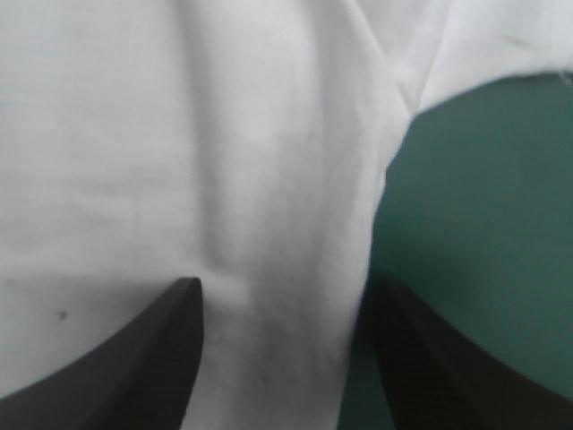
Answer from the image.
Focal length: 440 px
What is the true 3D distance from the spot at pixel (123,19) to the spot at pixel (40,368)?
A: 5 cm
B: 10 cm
B

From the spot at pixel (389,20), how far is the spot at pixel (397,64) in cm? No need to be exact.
1 cm

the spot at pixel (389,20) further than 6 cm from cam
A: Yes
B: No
A

